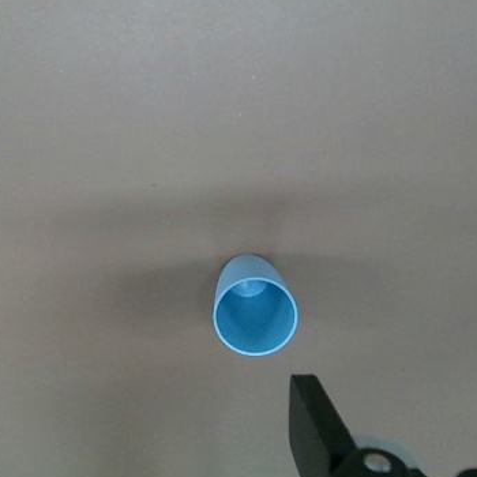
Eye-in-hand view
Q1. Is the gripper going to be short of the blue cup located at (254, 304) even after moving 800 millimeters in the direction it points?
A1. No

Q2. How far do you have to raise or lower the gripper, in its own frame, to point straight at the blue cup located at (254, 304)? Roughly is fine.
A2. Down by 103 millimeters

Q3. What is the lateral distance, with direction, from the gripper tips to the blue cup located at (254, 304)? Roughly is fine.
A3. Right by 103 millimeters

